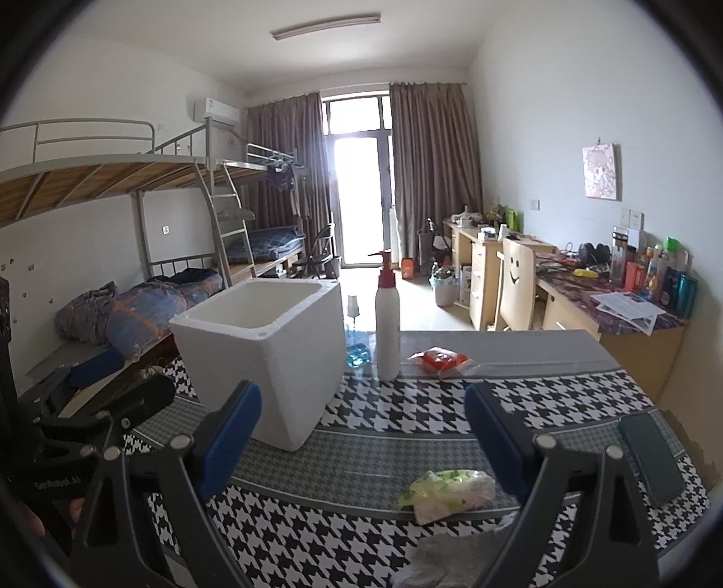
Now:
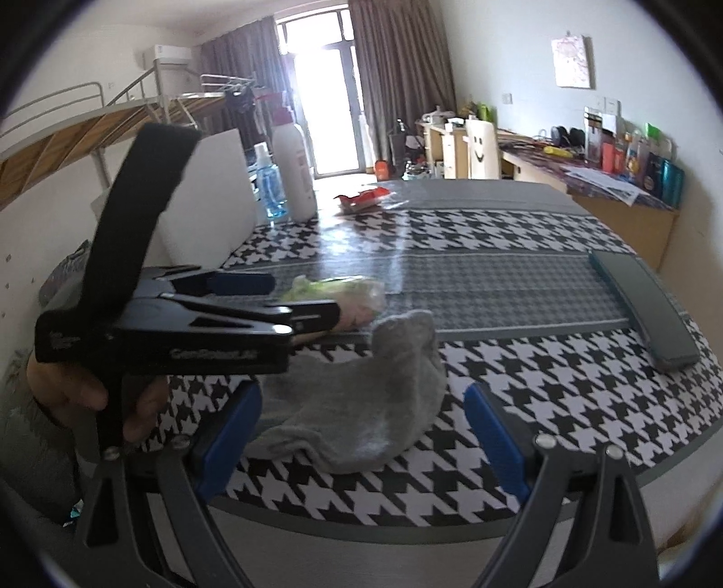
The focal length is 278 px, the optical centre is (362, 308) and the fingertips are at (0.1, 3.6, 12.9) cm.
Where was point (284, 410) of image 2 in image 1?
[438, 573]
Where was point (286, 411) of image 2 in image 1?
[439, 574]
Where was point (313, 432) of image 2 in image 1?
[462, 584]
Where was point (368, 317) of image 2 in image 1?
[483, 503]
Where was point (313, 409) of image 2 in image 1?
[457, 569]
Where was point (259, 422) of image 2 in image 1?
[423, 584]
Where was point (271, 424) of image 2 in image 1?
[432, 584]
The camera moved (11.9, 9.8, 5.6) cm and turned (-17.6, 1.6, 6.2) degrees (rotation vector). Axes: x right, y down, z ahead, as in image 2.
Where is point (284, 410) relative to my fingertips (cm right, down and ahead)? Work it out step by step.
Match in image 1: (438, 573)
Lens distortion: too large to triangulate
Depth by eye ~ 14.2 cm
Right of the camera ~ -4.3 cm
Down from the camera ~ 5.6 cm
From the fingertips = (right, down, depth) - fingertips = (-4.3, 5.6, 14.2) - (0.1, 3.6, 12.9) = (-4.4, 2.0, 1.3) cm
Between the fingers? no
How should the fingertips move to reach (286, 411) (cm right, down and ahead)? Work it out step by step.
Match in image 1: (439, 574)
Lens distortion: too large to triangulate
Depth by eye ~ 14.1 cm
Right of the camera ~ -4.2 cm
Down from the camera ~ 5.6 cm
From the fingertips = (right, down, depth) - fingertips = (-4.2, 5.6, 14.1) - (0.1, 3.6, 12.9) = (-4.3, 2.0, 1.2) cm
Between the fingers? no
